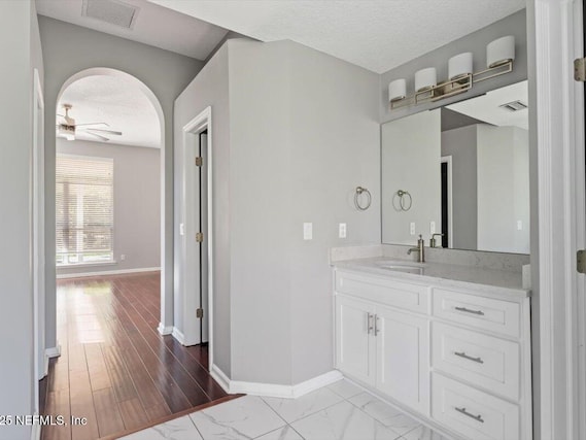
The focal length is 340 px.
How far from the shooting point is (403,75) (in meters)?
2.67

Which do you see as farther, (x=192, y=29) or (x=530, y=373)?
(x=192, y=29)

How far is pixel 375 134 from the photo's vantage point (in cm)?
282

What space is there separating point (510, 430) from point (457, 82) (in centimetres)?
205

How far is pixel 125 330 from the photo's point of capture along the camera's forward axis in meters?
3.76

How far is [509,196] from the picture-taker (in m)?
2.06

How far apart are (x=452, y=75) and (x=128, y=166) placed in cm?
719

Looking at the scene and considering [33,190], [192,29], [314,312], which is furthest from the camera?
[192,29]

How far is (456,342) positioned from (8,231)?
2.27 metres

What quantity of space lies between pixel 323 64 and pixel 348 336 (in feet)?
6.57

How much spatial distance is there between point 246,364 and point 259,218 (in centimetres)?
103

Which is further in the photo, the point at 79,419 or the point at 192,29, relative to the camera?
the point at 192,29

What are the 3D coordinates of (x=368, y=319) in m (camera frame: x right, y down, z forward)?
(0.50, 0.66, 2.21)

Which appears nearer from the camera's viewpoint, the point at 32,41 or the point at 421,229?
the point at 32,41

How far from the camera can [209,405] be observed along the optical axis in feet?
7.26

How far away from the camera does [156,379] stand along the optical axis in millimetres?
2599

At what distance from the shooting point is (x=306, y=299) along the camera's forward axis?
241 centimetres

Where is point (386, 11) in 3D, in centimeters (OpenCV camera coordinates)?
(56, -125, 200)

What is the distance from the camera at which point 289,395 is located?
2.31m

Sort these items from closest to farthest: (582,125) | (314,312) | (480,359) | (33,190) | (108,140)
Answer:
(582,125)
(480,359)
(33,190)
(314,312)
(108,140)

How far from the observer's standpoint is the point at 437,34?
223cm

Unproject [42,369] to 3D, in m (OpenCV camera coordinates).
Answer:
(-1.91, 1.14, 2.64)

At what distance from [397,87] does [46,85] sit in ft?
9.74
